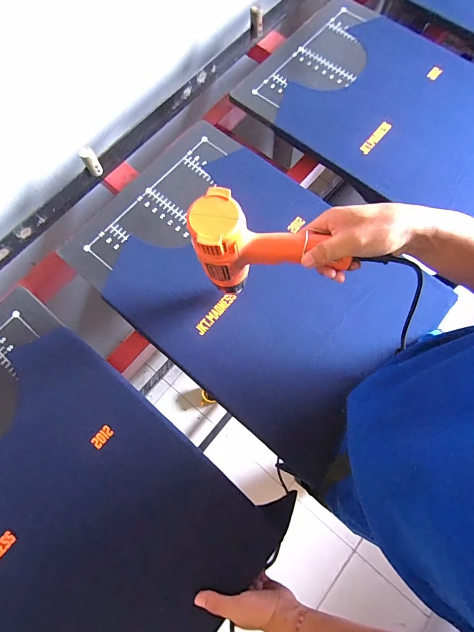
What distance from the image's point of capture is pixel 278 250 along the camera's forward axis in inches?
15.37

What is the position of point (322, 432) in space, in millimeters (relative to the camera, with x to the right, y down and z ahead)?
(133, 180, 525)

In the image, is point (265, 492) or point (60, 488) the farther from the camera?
point (265, 492)

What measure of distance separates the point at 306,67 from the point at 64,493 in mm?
940

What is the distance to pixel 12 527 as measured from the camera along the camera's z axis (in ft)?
1.61

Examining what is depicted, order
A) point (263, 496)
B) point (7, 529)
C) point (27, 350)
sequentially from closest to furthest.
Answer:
point (7, 529), point (27, 350), point (263, 496)

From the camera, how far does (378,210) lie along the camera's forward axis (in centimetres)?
34.7

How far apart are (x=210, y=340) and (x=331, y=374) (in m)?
0.21

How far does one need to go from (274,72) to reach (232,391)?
0.69 m

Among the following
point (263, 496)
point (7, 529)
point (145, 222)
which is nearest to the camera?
point (7, 529)

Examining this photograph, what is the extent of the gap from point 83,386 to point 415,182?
70.6 centimetres

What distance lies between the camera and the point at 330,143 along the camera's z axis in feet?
2.20

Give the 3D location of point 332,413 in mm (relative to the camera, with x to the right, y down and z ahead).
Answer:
(151, 154, 534)

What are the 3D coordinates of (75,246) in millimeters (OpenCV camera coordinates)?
(-299, -128, 626)

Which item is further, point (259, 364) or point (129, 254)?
point (129, 254)

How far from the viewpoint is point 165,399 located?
1.39 meters

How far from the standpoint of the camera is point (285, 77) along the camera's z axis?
2.397ft

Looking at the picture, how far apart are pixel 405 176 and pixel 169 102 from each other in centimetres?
50.2

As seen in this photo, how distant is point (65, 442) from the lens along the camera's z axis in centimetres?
52.2

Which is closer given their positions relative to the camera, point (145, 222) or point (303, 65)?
point (145, 222)

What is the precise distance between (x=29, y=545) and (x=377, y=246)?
608mm

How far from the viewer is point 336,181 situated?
68.9cm

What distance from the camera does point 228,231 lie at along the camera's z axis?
35.4 cm
